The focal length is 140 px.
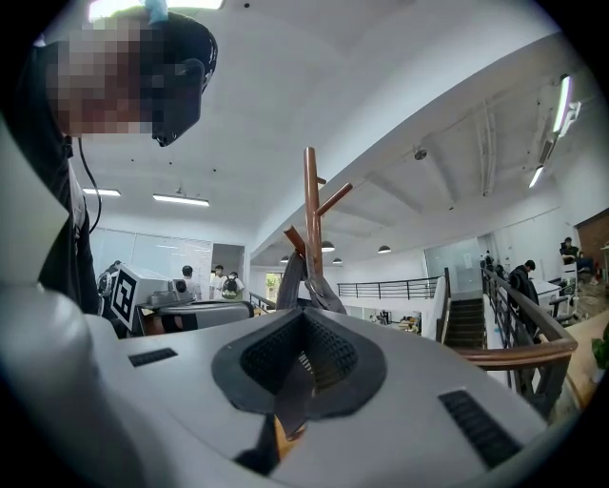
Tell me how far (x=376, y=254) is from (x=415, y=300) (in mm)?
2496

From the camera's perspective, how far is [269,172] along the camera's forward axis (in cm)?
275.3

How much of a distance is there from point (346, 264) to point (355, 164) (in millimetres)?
7143

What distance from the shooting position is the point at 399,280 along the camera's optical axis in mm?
5171

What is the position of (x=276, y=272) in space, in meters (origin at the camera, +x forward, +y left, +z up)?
(6.419, 1.360, -1.385)

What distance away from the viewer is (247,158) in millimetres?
2381

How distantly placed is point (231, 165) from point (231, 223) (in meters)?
1.510

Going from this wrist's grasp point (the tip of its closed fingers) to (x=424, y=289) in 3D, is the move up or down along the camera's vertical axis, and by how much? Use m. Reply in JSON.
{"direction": "down", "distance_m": 1.727}

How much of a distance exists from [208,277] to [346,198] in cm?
400.8

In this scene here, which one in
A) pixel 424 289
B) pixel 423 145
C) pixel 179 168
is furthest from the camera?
pixel 424 289

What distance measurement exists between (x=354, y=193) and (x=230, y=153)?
299.5 cm

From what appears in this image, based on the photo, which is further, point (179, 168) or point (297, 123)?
point (179, 168)

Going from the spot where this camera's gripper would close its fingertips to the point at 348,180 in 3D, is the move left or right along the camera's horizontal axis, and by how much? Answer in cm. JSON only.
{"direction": "right", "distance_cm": 33.1}

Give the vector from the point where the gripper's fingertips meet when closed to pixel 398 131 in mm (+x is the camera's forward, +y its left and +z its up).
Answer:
(477, -502, 649)

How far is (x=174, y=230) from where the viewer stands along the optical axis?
9.090 feet

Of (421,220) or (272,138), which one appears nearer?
(272,138)

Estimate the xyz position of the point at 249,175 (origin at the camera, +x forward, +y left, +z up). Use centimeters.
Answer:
(279.5, 120.0, 140.1)

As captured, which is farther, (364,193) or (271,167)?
(364,193)

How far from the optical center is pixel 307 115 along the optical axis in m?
1.575

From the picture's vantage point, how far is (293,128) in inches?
74.25

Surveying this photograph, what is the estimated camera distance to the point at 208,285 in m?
2.882

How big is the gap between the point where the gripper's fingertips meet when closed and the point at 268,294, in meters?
6.599

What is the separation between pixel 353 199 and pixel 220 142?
337.5 centimetres

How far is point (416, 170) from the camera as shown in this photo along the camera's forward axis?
253.5cm

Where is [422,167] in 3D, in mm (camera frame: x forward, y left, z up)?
(2418, -2508, 1614)

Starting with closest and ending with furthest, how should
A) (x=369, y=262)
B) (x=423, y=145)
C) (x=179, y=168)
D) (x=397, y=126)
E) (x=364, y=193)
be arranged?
(x=397, y=126), (x=423, y=145), (x=179, y=168), (x=364, y=193), (x=369, y=262)

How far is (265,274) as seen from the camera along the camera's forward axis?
623.0cm
